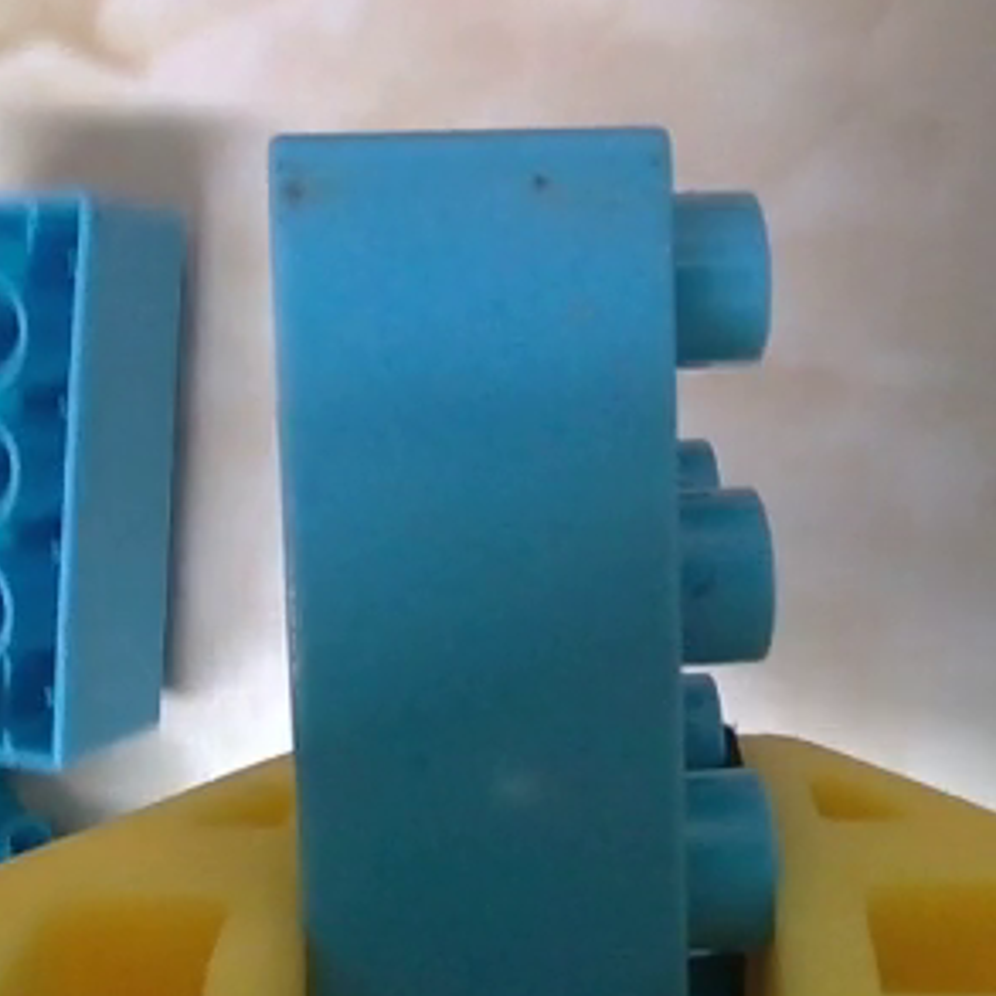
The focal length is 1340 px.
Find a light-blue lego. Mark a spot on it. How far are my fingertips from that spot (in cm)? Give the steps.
Where the fingertips would meet: pixel (550, 812), depth ≈ 9.3 cm
Light-blue lego: pixel (535, 820), depth ≈ 6.6 cm
Forward = object depth − fingertip depth = 6.6 − 9.3 = -2.7 cm
Right of the fingertips ≈ -0.1 cm
Down from the fingertips ≈ -1.0 cm
Straight-line distance = √(forward² + right² + down²) = √((-2.7)² + (-0.1)² + (-1.0)²) = 2.9 cm
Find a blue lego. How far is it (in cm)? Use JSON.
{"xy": [8, 606], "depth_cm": 15.1}
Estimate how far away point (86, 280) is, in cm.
14.9
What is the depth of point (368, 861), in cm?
6.6
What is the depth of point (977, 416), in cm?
14.1
